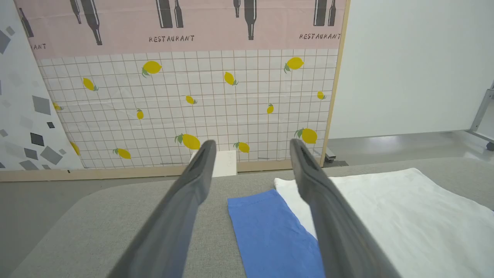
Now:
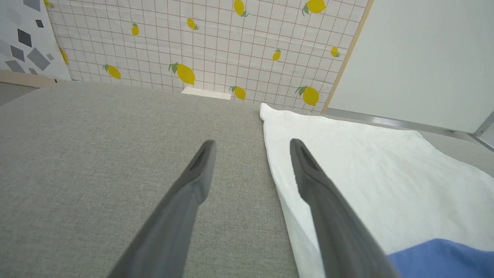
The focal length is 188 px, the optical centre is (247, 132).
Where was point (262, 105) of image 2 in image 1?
[277, 180]
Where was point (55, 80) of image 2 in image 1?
[68, 171]
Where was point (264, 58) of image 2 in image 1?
[259, 114]
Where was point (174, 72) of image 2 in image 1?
[180, 142]
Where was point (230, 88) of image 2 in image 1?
[234, 144]
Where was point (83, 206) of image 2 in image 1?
out of view
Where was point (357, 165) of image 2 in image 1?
[376, 227]
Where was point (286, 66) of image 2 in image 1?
[281, 116]
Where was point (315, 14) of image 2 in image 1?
[296, 70]
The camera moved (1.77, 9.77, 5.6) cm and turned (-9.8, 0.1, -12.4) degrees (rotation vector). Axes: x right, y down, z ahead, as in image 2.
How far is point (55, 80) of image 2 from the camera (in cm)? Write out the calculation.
Match in image 1: (68, 171)
Lens distortion: too large to triangulate
Depth by eye ≈ 92.8 cm
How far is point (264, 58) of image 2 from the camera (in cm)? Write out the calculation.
Match in image 1: (259, 114)
Lens distortion: small
With the camera's turn undone = (259, 114) rotated by (9.8, -0.1, 12.4) degrees = (266, 84)
Parallax in y = 84 - 58 = 26 px
Pixels from centre = 84 - 132 = -48 px
Depth = (focal length × move down - pixels from centre × move ahead) / parallax = (188 × 9.77 - (-48) × 5.6) / 26 = (1836.76 - (-268.8)) / 26 = 2105.56 / 26 = 81.0 cm
